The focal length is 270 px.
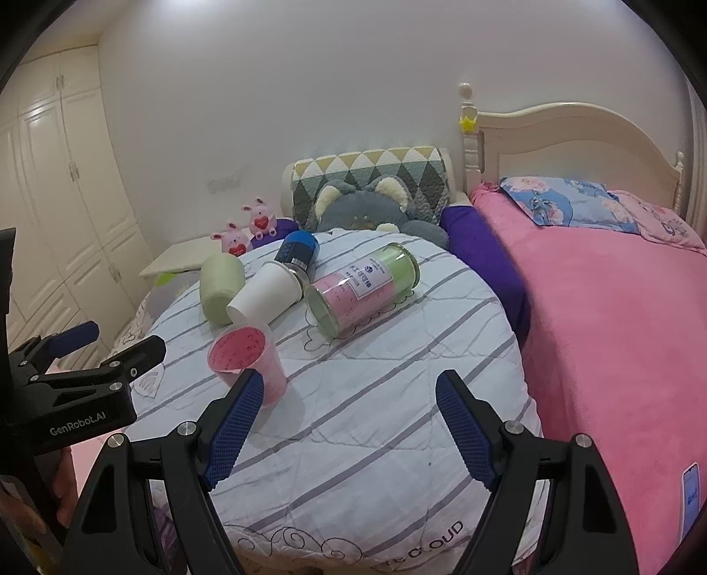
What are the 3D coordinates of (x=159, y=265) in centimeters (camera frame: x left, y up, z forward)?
(117.0, 23.2, 139.3)

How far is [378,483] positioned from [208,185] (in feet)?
5.422

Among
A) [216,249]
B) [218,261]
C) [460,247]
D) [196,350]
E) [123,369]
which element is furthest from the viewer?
[216,249]

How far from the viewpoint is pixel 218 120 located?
1.070 meters

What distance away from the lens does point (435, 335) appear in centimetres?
28.8

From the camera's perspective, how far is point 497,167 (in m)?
1.001

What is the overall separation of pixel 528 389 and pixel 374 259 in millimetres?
509

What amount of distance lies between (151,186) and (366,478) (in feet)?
6.601

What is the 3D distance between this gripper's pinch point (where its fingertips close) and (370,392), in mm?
128

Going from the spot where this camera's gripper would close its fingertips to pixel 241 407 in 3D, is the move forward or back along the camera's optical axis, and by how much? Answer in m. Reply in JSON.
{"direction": "back", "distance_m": 0.038}

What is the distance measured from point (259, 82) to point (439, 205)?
102.7cm

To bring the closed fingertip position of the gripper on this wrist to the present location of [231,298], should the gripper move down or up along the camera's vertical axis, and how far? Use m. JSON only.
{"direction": "up", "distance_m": 0.043}

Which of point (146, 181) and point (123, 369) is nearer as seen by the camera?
point (123, 369)

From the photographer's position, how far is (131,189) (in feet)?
4.544

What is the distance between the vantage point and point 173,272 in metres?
1.268

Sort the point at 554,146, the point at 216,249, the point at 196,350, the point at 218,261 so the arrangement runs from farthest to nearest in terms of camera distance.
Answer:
the point at 216,249
the point at 554,146
the point at 218,261
the point at 196,350

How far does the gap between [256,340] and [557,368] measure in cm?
53.1

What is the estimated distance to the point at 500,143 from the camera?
92.3cm

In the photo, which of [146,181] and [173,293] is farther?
[146,181]

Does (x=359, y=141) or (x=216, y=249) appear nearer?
(x=359, y=141)

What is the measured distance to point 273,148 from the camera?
1.167 m

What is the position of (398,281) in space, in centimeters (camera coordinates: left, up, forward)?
(-5.9, 2.5, 31.9)

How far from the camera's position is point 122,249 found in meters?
1.459

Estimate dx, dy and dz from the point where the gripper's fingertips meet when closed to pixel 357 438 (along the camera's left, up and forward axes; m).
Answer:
(-0.007, -0.077, 0.081)

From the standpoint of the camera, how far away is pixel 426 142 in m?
1.040

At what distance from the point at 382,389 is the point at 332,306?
3.83 inches

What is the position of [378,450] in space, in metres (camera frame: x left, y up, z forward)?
(-0.024, -0.119, 0.197)
